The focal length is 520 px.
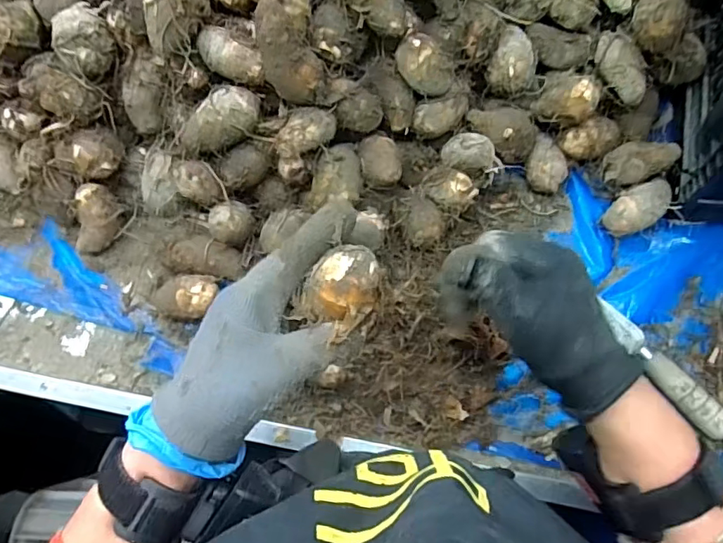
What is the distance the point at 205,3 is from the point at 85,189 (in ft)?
0.705

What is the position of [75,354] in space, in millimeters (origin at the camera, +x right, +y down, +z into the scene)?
(-278, 80, 510)

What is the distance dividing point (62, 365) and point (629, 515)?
0.488 m

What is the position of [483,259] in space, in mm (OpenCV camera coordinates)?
(66, -6, 284)

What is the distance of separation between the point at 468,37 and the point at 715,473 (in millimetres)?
386

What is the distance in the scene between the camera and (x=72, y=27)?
0.435 metres

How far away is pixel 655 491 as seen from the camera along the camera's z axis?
0.286m

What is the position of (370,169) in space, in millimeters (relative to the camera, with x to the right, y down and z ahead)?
(8, -90, 466)

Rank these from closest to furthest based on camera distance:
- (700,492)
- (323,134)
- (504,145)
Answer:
(700,492), (323,134), (504,145)

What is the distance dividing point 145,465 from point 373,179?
29.2 cm

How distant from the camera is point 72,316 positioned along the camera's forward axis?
52.4cm

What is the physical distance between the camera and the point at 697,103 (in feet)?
1.629

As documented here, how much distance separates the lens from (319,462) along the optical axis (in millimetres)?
380

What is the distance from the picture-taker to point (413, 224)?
1.593 ft

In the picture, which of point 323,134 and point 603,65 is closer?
point 323,134

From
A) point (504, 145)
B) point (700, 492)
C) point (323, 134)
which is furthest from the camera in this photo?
point (504, 145)

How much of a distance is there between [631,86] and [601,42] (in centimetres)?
5.4

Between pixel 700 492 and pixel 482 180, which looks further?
pixel 482 180

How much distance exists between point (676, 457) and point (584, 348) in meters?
0.074

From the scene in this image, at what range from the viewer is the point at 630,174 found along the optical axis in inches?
19.67

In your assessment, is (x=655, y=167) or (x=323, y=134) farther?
(x=655, y=167)

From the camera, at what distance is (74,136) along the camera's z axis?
19.21 inches

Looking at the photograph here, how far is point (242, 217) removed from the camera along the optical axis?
0.480 metres
